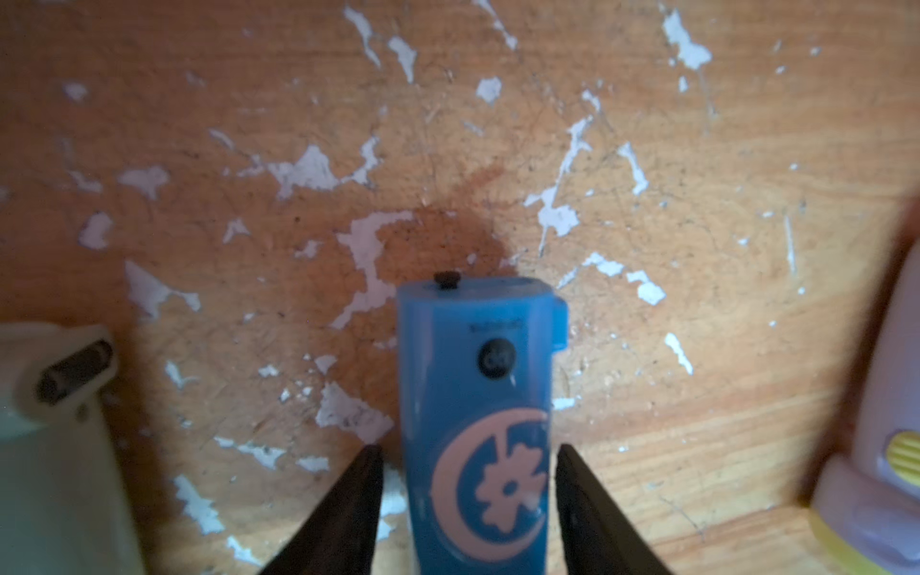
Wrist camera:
Relative move from jaws to the blue flashlight near (475, 397)? Answer in a sentence. Along the gripper's own axes, the blue flashlight near (475, 397) is offset from the fingertips by 2mm right, 40mm up and 16mm back.
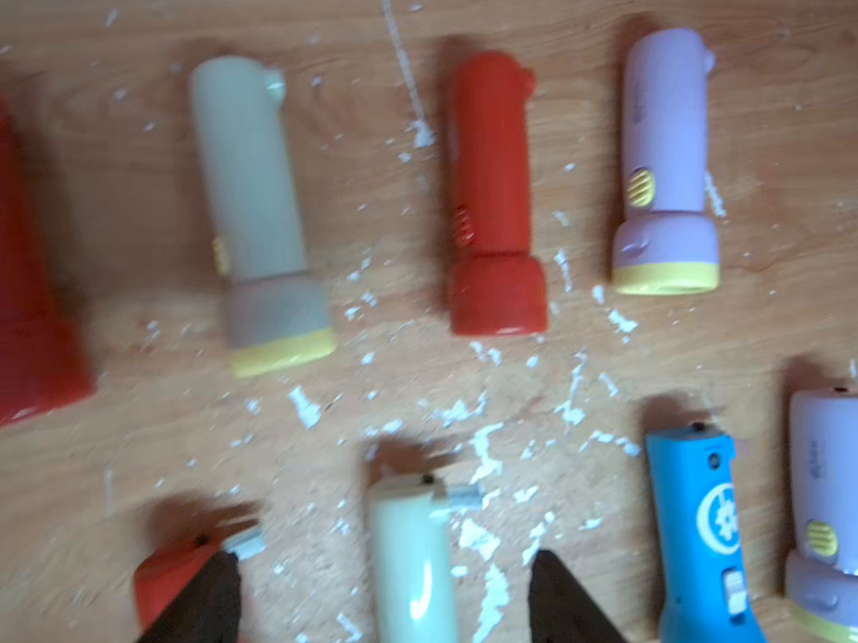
Relative move from jaws to the lilac flashlights near (667, 162)? Answer in a sentence. Along the gripper's own axes, the lilac flashlights near (667, 162) are offset from the fingertips by 141mm right, 46mm up and 171mm forward.
